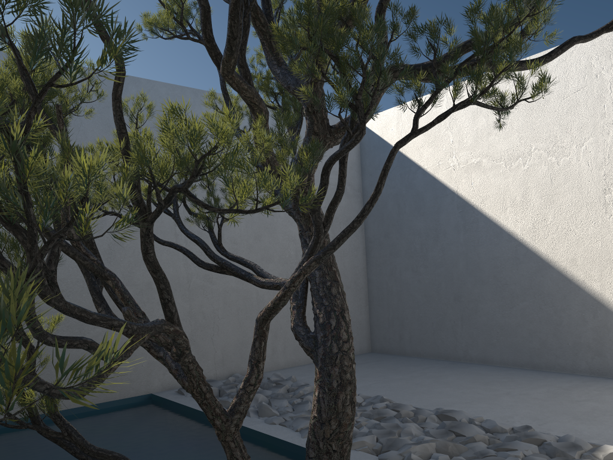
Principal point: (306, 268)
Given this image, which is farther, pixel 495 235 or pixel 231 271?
pixel 495 235

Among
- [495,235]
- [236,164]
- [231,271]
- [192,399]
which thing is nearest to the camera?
[236,164]

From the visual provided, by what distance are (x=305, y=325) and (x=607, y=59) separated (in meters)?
3.68

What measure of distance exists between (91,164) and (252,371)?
1156mm

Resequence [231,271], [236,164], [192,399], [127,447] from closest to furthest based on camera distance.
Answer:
[236,164]
[231,271]
[127,447]
[192,399]

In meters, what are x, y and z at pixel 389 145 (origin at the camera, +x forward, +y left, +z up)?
(5.94, -0.93, 1.38)

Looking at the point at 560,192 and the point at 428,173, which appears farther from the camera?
the point at 428,173

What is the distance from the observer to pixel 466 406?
3574mm

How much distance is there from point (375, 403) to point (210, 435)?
3.72ft

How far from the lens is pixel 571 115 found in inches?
172

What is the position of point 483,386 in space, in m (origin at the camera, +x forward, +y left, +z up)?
(4.15, -1.39, -0.93)

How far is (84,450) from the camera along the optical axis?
1584mm

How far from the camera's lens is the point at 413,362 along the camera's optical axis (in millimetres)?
5428

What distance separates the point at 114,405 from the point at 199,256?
58.2 inches

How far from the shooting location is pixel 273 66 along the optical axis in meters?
1.92

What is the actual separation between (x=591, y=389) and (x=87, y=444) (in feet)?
11.8

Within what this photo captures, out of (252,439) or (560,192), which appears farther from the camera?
(560,192)

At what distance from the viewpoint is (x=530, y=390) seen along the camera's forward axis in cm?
393

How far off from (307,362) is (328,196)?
6.08ft

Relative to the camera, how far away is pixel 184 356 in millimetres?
1417

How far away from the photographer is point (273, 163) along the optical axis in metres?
1.88

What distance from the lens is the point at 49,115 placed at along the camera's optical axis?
1.83 m

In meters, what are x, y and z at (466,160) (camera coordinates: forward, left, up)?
(5.17, -1.56, 1.05)
